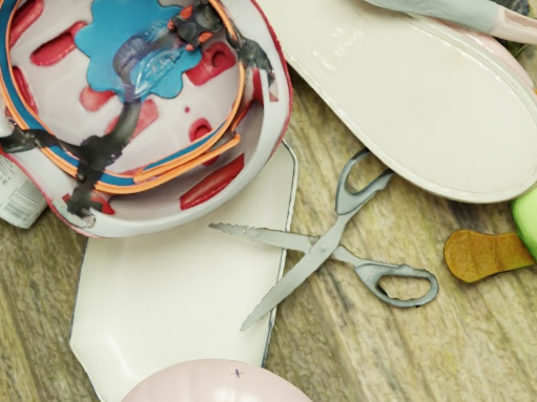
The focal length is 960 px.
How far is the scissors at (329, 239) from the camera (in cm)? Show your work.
Edge pixels: (240, 330), (400, 265)
Real size across the line of sight ≈ 12.9 cm
Apparent size = √((400 - 240)² + (330 - 265)²) = 173 px
Depth = focal length × real size / apparent size = 960 × 12.9 / 173 = 71.6 cm
